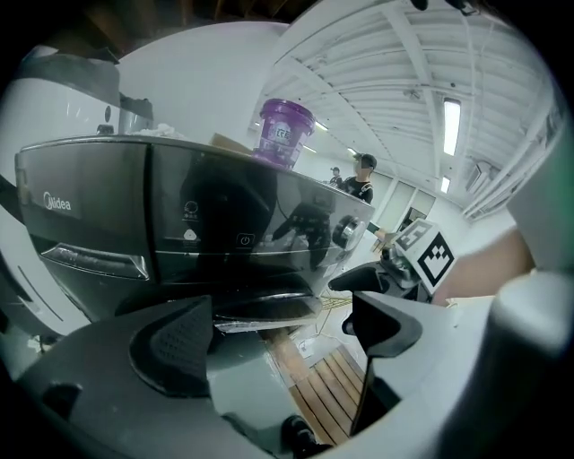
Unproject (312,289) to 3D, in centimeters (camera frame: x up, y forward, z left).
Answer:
(-13.3, 28.8, -6.6)

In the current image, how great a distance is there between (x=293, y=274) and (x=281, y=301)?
50 mm

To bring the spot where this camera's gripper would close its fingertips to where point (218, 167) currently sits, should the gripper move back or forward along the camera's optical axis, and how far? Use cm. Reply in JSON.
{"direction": "back", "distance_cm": 2.0}

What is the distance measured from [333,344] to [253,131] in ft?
16.87

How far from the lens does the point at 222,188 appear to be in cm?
10.0

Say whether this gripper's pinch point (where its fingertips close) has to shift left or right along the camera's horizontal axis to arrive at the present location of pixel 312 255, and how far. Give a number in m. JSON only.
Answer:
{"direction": "right", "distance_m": 0.039}

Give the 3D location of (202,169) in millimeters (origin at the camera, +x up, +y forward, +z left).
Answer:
(44, 85, 59)

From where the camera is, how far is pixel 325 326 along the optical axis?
3.550 feet

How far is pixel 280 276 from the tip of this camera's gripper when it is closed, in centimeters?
8.9

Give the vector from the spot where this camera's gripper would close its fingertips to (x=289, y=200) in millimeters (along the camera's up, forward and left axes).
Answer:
(84, 26, 2)

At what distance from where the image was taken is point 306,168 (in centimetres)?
462.8

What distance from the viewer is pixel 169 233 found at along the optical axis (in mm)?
94

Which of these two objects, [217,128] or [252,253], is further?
[217,128]

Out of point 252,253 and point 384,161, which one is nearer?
point 252,253

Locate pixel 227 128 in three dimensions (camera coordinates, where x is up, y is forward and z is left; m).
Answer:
(0.995, 1.077, 0.546)

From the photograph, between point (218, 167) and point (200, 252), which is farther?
point (200, 252)

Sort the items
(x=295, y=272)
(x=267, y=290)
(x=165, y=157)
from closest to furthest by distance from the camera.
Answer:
(x=165, y=157), (x=267, y=290), (x=295, y=272)

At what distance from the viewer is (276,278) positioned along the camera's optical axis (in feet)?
0.64

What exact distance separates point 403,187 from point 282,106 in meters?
6.13

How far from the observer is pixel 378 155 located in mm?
3722

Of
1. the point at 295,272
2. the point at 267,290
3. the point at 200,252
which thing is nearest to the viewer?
the point at 200,252

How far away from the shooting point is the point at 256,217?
0.13 meters

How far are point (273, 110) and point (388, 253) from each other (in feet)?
1.35

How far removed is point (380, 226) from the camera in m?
4.78

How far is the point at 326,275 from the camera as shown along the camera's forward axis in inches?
11.43

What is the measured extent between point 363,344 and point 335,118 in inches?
166.26
